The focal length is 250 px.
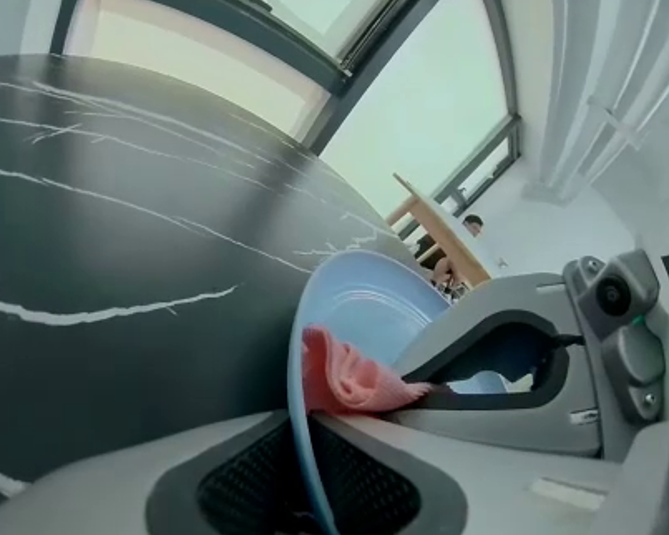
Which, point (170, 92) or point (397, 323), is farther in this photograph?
point (170, 92)

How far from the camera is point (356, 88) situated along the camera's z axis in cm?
88.3

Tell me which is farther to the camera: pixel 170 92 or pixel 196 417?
pixel 170 92

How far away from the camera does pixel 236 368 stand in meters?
0.11

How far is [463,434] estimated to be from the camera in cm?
9.1

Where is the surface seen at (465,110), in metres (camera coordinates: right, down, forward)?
(0.923, -1.087, 1.539)

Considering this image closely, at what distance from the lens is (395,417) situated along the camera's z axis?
4.09 inches

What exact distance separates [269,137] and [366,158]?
1116mm

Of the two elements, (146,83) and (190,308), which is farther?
(146,83)

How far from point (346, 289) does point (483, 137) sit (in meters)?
2.53

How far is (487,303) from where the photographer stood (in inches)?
4.83

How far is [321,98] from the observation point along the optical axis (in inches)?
36.71

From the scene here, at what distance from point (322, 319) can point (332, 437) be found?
3.04 inches

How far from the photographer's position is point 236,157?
26.0 cm

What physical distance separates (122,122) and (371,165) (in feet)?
4.70

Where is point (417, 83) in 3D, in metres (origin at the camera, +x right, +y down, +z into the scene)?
(0.441, -0.936, 1.134)

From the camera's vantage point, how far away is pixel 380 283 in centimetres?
20.2

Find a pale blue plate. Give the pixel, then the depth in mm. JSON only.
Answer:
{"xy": [376, 314], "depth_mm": 193}

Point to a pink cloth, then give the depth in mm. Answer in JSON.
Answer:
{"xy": [346, 376], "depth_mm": 110}
